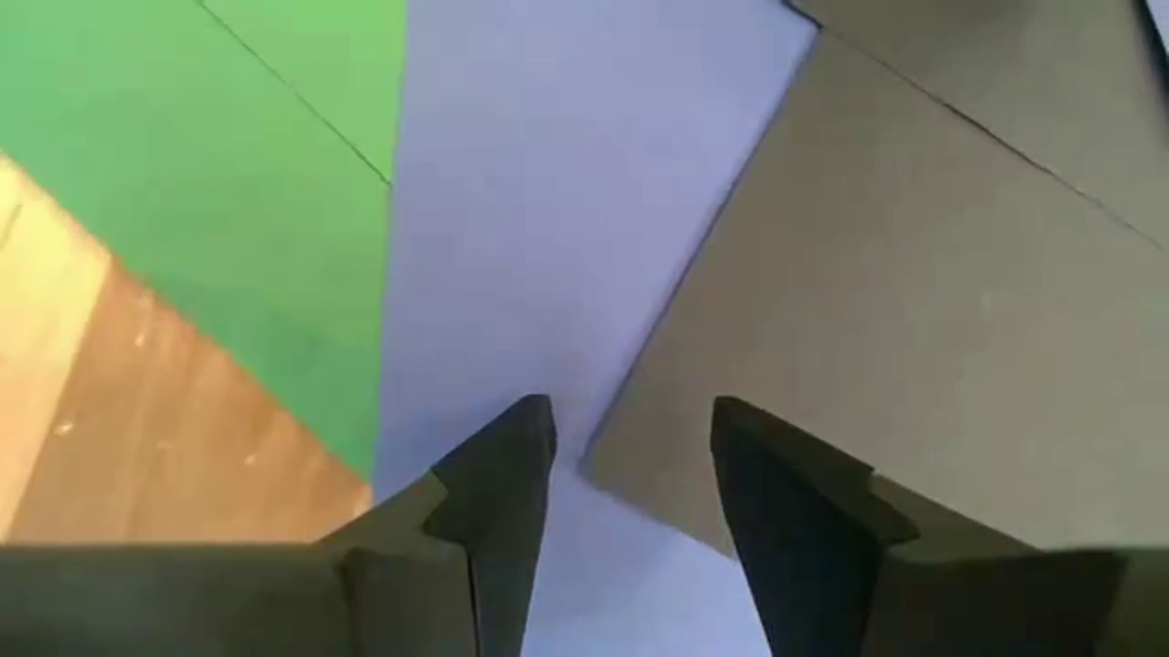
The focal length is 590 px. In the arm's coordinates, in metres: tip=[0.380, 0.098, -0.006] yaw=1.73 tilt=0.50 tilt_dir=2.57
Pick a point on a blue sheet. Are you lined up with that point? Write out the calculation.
Blue sheet: pixel (548, 218)
Where the gripper would land: (625, 426)
Error right in the picture ≈ -0.016 m
Error up in the picture ≈ 0.039 m
Picture right, in the arm's axes = (cos(yaw), sin(yaw)) = (cos(1.73), sin(1.73)) = (-0.159, 0.987)
Picture up, in the arm's axes = (-sin(yaw), cos(yaw)) = (-0.987, -0.159)
Move = error right × picture right + error up × picture up = -0.016 × (-0.159, 0.987) + 0.039 × (-0.987, -0.159) = (-0.036, -0.022) m
Target = tip + move = (0.380, 0.098) + (-0.036, -0.022) = (0.344, 0.076) m
Length of the move = √((-0.036)² + (-0.022)²) = 0.042 m
Lined up (within 0.02 m)? 0.042 ≥ 0.02, so no
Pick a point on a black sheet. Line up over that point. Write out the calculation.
Black sheet: pixel (952, 312)
Where the gripper would land: (625, 426)
Error right in the picture ≈ 0.091 m
Error up in the picture ≈ 0.024 m
Picture right, in the arm's axes = (cos(yaw), sin(yaw)) = (cos(1.73), sin(1.73)) = (-0.159, 0.987)
Picture up, in the arm's axes = (-sin(yaw), cos(yaw)) = (-0.987, -0.159)
Move = error right × picture right + error up × picture up = 0.091 × (-0.159, 0.987) + 0.024 × (-0.987, -0.159) = (-0.038, 0.086) m
Target = tip + move = (0.380, 0.098) + (-0.038, 0.086) = (0.342, 0.184) m
Length of the move = √((-0.038)² + 0.086²) = 0.094 m
Already lined up (within 0.02 m)? 0.094 ≥ 0.02, so no
